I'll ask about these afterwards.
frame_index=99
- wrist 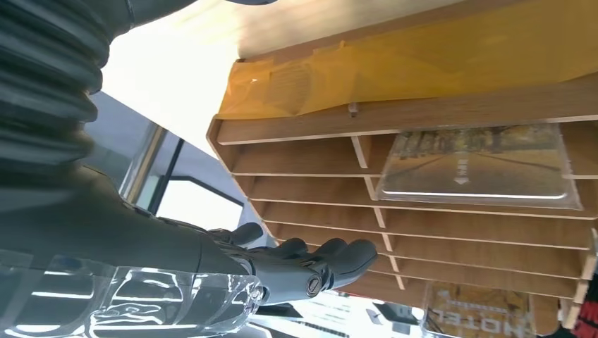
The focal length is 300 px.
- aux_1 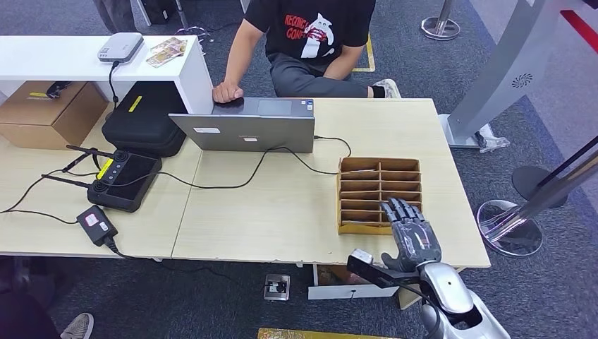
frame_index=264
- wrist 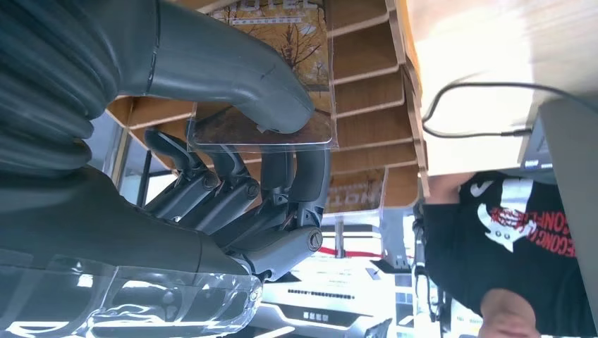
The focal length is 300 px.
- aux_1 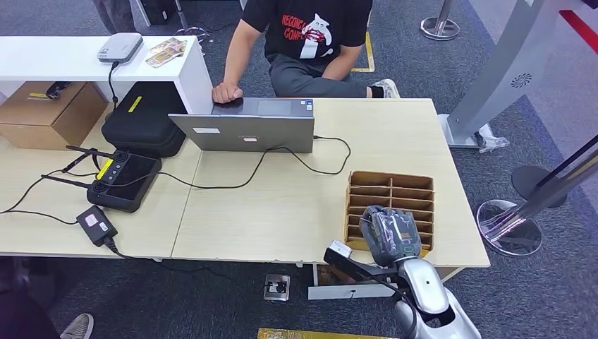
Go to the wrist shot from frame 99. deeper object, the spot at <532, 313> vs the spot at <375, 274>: spot at <375, 274>
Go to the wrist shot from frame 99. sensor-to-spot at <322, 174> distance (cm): 19.5
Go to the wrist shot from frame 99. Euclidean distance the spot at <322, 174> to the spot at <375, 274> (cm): 12.5
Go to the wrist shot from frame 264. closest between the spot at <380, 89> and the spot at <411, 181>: spot at <380, 89>
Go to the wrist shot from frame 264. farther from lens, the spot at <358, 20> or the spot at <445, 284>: spot at <445, 284>
